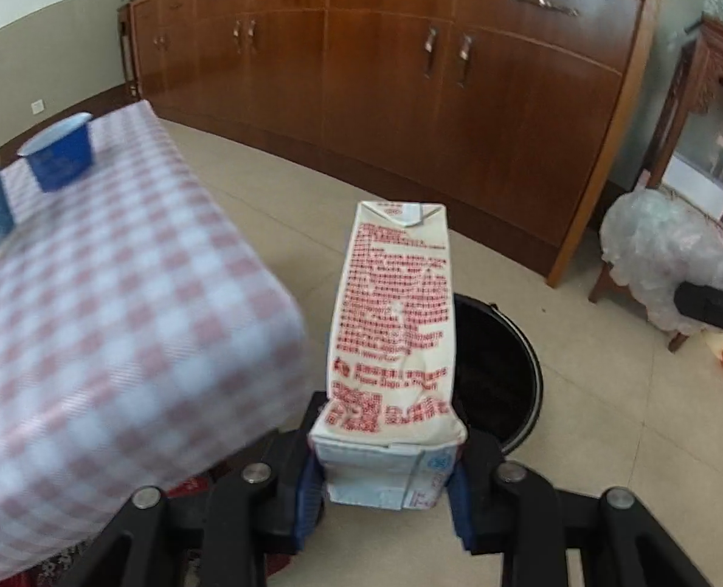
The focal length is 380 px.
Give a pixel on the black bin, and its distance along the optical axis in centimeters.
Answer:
(499, 375), 48.5 centimeters

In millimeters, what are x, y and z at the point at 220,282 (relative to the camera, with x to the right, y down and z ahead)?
(-69, -6, 173)

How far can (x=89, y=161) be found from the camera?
283 millimetres

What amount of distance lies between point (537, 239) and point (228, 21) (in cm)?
127.1

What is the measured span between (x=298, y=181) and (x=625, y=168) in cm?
106.6

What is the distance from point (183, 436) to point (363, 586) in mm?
436

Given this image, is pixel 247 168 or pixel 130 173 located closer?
pixel 130 173

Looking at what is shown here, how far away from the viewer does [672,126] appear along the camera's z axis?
0.492m

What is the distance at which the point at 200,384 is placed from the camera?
0.486ft

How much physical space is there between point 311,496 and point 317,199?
42.07 inches

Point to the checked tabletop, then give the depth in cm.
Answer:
(107,320), 15.4 cm

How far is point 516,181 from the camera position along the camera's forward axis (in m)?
0.787

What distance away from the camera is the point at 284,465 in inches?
3.07

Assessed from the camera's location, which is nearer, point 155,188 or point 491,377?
point 155,188

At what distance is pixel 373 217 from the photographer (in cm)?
14.2

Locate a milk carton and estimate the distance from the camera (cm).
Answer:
(393, 320), 10.6 cm

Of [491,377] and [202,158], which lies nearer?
[491,377]

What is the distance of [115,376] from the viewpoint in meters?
0.133

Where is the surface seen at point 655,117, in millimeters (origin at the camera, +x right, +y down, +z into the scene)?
(849, -534, 745)

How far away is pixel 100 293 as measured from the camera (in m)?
0.166
